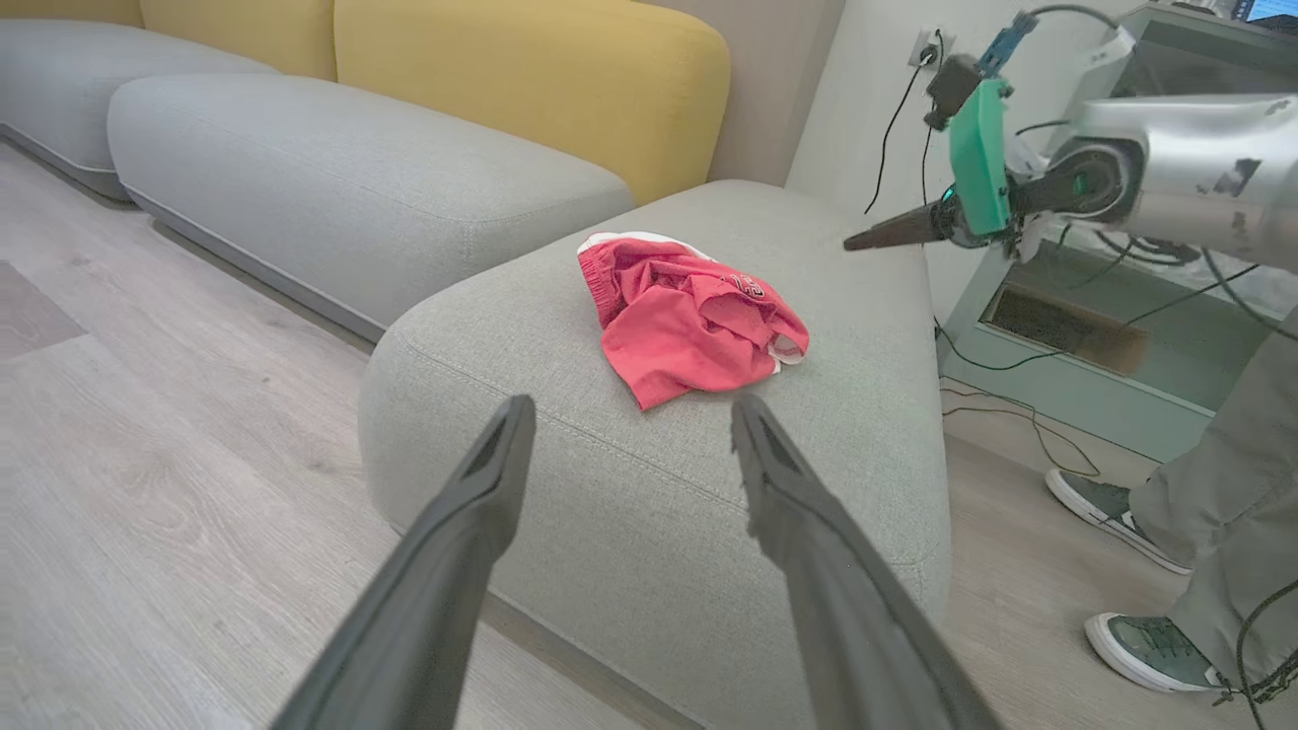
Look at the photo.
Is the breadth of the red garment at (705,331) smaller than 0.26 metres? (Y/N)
Y

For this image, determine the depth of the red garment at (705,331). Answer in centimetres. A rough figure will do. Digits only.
41

